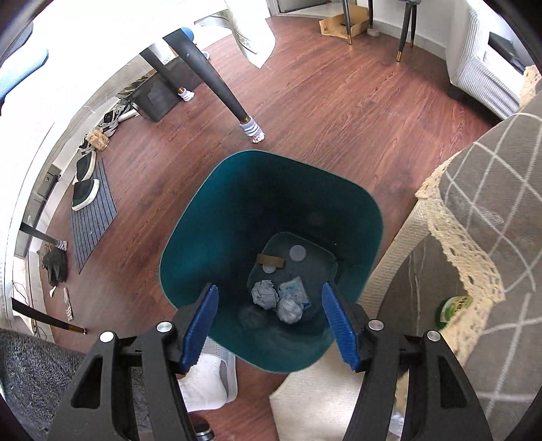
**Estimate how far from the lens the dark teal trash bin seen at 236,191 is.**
31.7 cm, roughly.

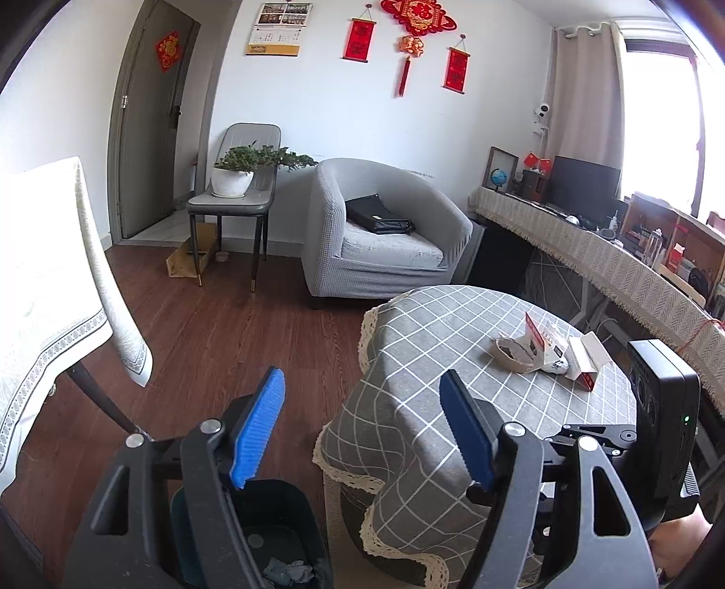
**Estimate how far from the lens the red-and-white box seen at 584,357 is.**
29.8 cm, roughly.

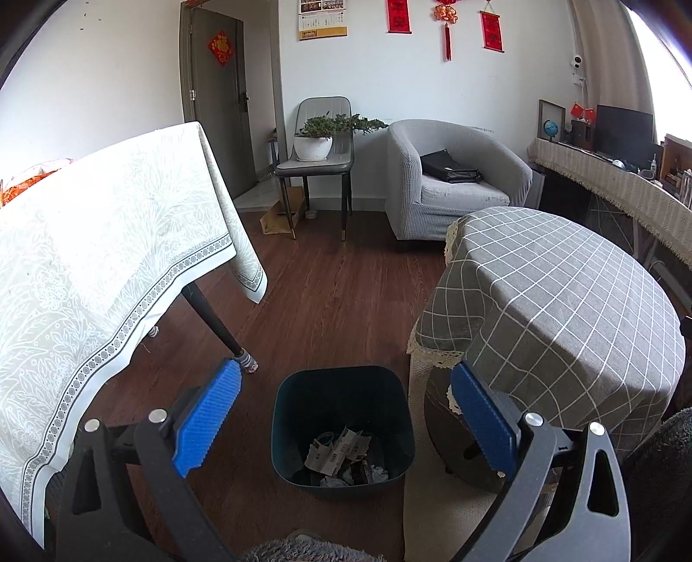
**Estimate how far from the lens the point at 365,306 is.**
103.4 cm, roughly.

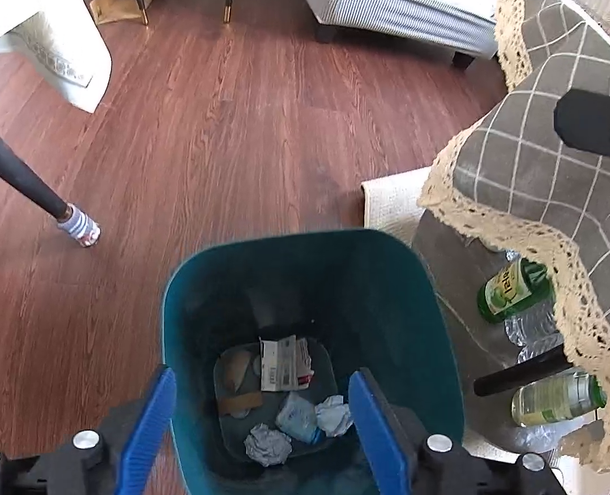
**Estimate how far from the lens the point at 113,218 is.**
57.3 cm, roughly.

